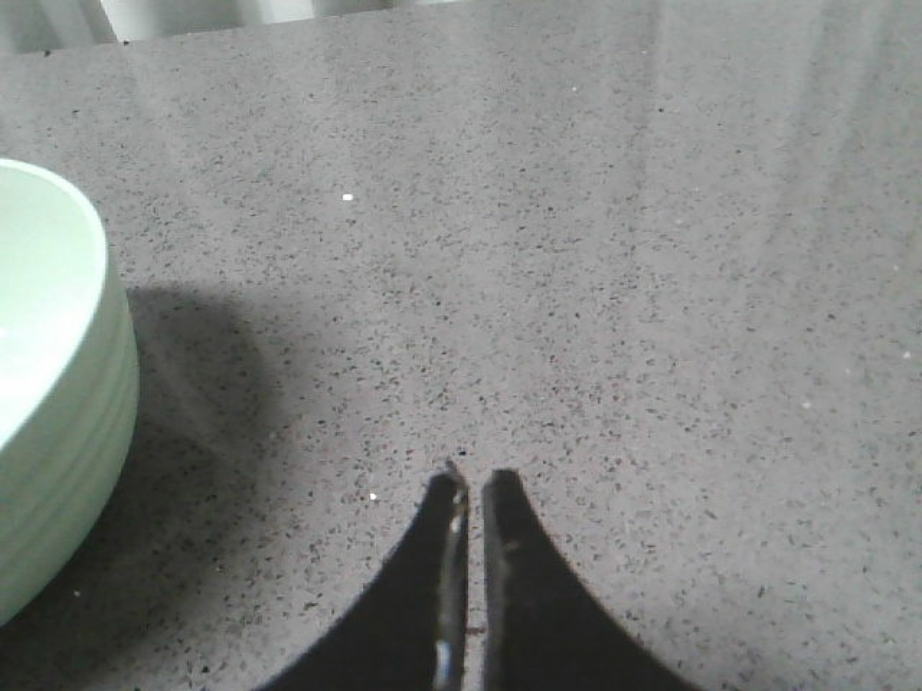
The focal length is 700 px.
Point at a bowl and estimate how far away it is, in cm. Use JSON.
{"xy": [51, 418], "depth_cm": 17.8}
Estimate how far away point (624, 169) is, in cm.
38.2
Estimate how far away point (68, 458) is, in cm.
18.8
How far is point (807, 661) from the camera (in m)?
0.204
